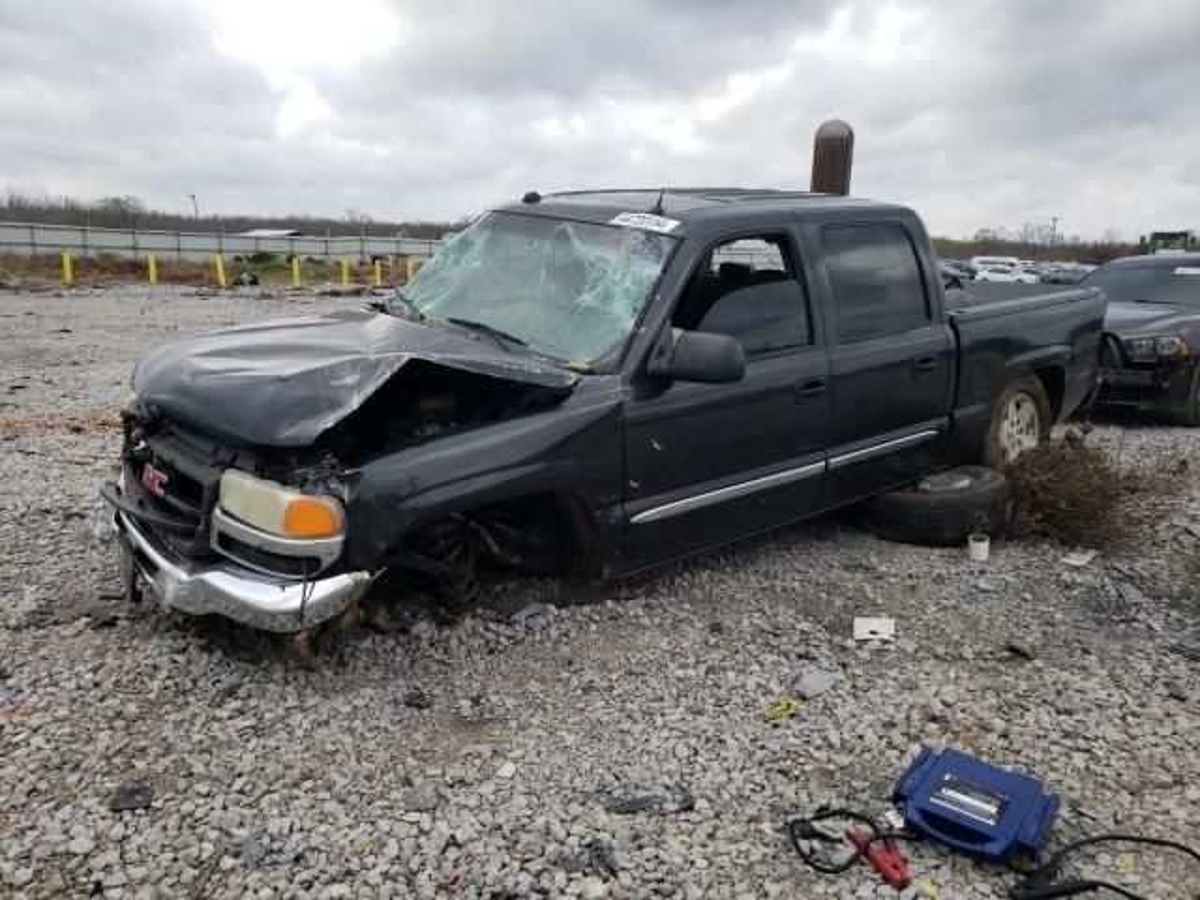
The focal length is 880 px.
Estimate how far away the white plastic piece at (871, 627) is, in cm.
388.9
